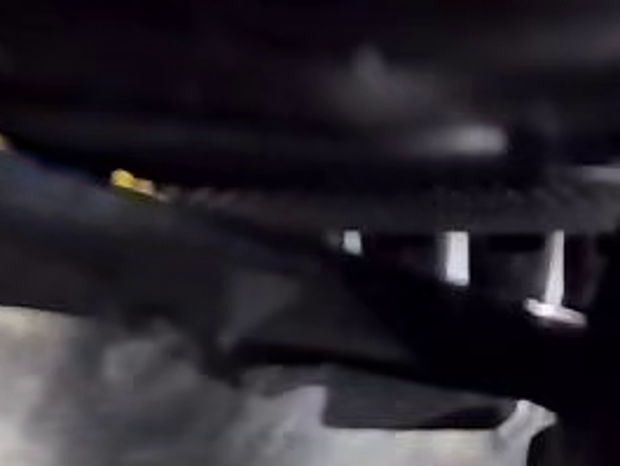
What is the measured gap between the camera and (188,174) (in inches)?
2.70

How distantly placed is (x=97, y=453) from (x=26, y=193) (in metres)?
0.055

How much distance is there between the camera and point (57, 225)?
69 mm

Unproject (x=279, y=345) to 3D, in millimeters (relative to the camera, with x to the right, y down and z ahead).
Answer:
(-4, 13, 83)

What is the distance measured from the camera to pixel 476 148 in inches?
2.25

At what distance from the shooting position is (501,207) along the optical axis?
0.221 ft

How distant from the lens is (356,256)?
77 mm

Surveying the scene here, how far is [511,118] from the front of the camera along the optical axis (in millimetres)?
55

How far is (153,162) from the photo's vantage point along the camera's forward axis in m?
0.067

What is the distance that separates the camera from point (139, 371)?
9.9 centimetres

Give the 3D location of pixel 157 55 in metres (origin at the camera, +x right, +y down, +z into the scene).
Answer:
(-0.011, -0.012, 0.059)

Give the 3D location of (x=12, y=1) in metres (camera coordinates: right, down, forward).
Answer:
(-0.019, -0.015, 0.057)

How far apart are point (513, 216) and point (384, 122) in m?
0.019

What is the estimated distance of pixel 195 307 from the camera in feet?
0.266

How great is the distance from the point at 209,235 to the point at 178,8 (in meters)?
0.025

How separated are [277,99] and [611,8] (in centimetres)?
2.5

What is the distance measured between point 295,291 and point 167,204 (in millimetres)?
15
